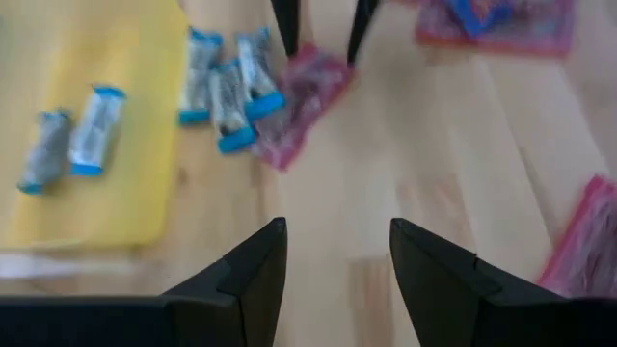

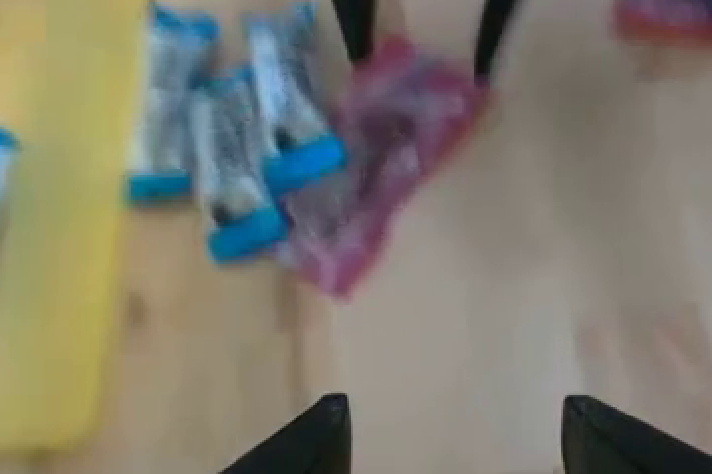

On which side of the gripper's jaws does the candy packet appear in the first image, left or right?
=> Left.
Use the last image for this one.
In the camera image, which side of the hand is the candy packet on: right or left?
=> Left.
